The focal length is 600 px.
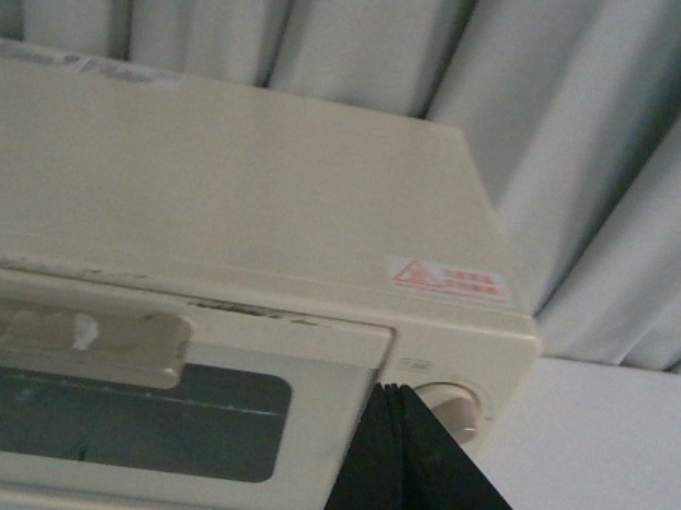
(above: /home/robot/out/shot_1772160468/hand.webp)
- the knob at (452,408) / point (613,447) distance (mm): 304
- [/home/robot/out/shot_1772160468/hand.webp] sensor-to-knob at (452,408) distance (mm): 261
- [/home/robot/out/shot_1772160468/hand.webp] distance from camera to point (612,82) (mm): 389
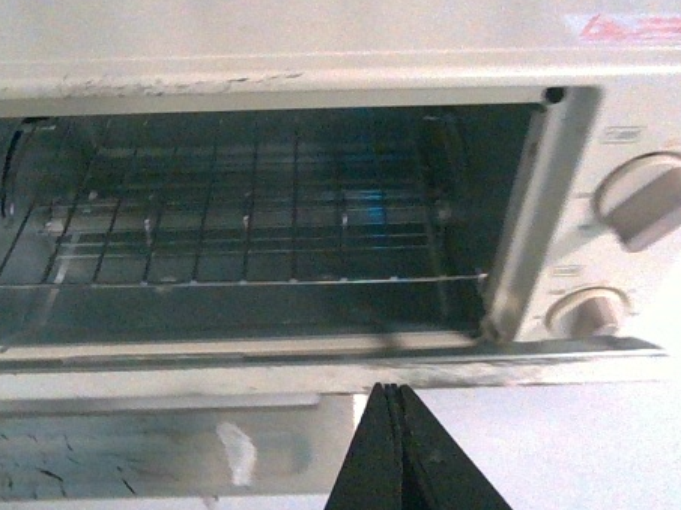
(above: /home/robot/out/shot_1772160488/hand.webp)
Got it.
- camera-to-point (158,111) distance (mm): 197
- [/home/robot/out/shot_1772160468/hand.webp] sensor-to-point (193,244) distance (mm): 244
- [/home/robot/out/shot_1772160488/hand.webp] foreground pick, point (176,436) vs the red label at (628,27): point (176,436)
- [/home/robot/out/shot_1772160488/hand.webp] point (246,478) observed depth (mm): 158
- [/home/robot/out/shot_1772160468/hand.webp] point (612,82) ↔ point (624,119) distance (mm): 37
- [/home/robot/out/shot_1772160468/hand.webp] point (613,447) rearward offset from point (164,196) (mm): 225
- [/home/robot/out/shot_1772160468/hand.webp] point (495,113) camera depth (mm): 392
